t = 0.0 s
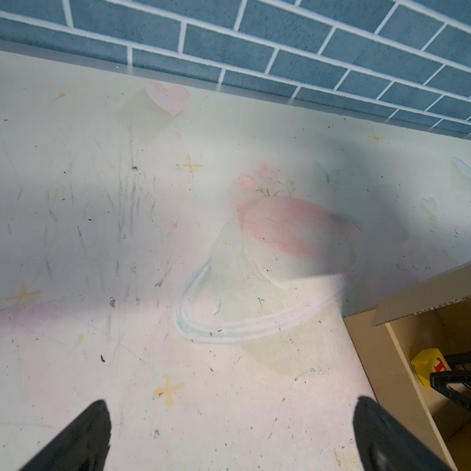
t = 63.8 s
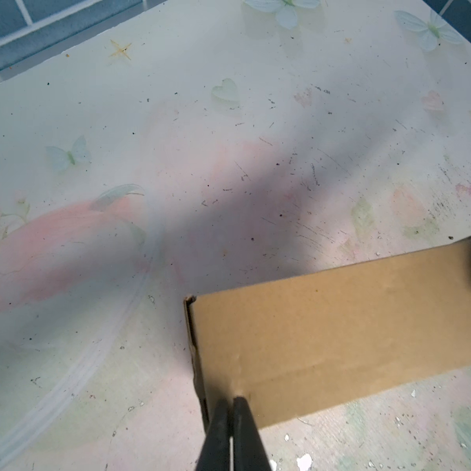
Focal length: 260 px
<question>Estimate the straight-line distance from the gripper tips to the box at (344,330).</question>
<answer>~5.7 cm.</answer>
